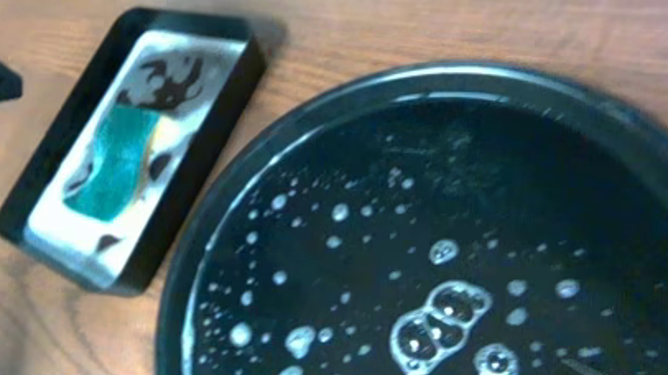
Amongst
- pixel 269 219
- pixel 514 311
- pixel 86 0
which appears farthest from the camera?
pixel 86 0

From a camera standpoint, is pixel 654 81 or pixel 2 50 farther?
pixel 2 50

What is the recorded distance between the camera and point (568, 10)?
40.3 centimetres

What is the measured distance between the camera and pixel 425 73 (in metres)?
0.393

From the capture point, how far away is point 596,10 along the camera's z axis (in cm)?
39.5

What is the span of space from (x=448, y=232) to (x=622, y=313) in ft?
0.338

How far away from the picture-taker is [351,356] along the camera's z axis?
1.104 ft

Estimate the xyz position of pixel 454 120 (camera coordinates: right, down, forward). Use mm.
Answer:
(82, -45, 386)

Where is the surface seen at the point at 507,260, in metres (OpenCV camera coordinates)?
(0.102, 0.044, 0.332)

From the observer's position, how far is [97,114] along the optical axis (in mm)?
527

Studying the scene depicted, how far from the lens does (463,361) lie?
313 mm

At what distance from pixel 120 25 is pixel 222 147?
0.637 feet

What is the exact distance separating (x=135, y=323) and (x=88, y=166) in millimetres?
174

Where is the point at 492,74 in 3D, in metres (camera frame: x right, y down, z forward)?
(0.103, -0.074, 0.375)

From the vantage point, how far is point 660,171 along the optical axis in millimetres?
318

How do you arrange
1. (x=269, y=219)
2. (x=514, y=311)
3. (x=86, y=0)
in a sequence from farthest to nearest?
(x=86, y=0), (x=269, y=219), (x=514, y=311)

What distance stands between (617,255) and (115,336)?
357 millimetres

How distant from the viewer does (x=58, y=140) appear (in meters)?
0.505

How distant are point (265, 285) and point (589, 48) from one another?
27.2 centimetres

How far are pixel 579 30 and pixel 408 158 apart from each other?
144mm

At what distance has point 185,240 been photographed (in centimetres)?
40.6

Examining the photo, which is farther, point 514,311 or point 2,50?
point 2,50
